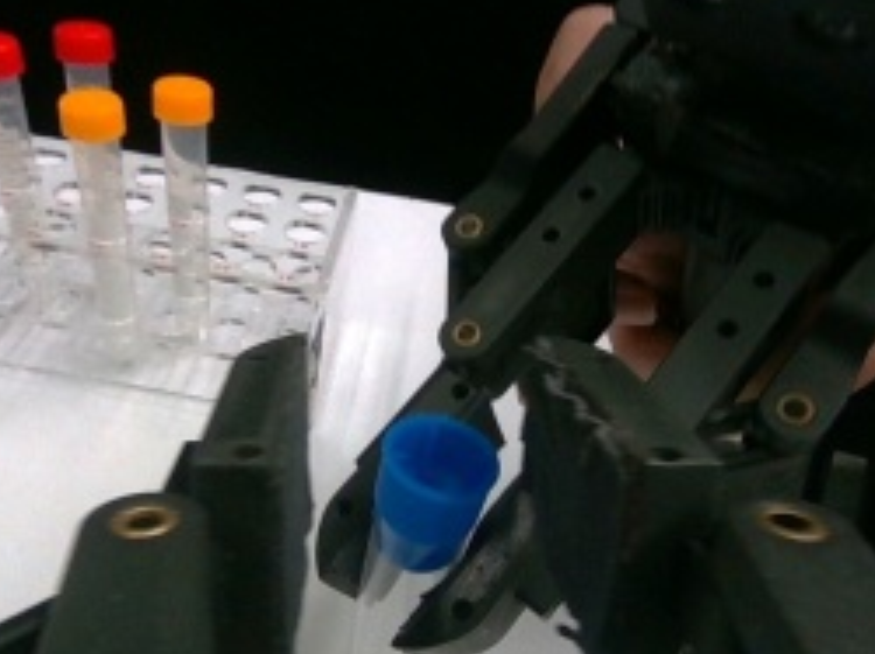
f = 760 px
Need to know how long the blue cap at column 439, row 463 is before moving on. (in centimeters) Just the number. 2.2
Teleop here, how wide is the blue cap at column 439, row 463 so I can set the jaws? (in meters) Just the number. 0.015
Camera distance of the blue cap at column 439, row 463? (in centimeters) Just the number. 10.9
